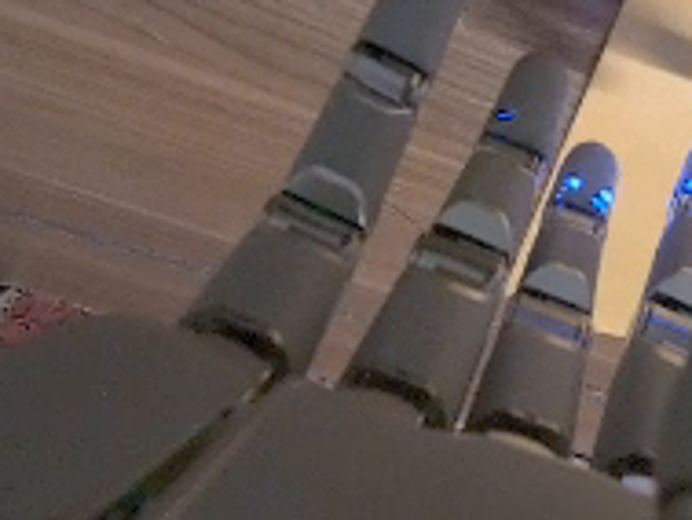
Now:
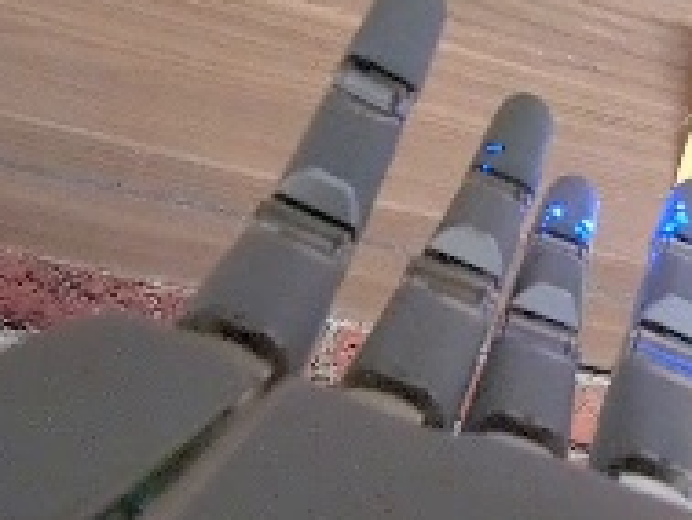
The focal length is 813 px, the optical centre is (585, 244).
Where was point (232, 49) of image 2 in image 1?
[260, 149]
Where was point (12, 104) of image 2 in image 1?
[55, 174]
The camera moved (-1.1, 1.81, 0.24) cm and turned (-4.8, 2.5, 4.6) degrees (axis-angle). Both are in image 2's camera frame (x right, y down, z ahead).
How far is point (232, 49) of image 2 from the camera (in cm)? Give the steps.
Match in image 1: (260, 149)
Lens distortion: small, but non-square pixels can throw off triangulation
Depth by eye ~ 30.0 cm
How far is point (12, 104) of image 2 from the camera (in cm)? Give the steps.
Match in image 1: (55, 174)
Lens distortion: small, but non-square pixels can throw off triangulation
Depth by eye ~ 38.2 cm
